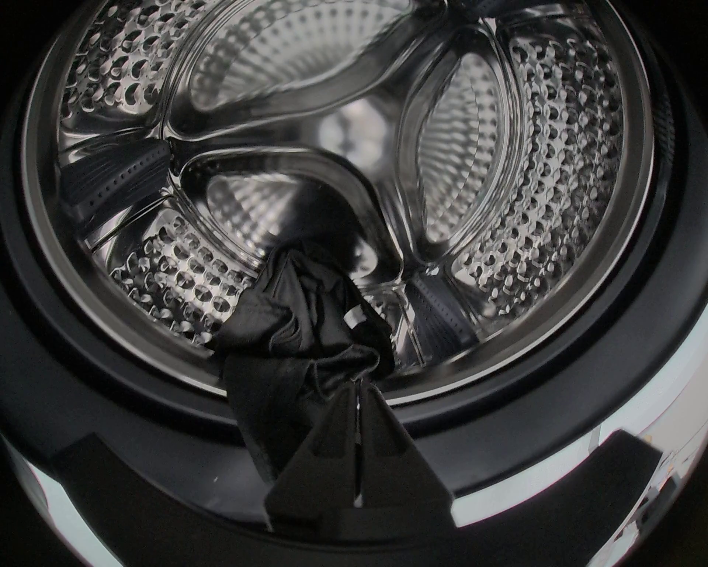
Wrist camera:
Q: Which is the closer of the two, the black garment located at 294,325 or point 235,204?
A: the black garment located at 294,325
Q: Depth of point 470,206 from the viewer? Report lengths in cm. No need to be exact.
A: about 26 cm
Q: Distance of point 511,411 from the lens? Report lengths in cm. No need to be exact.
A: about 9 cm
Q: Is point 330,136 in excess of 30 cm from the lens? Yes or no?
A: no
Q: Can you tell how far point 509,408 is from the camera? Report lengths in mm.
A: about 96 mm
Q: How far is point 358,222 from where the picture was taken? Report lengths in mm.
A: about 257 mm
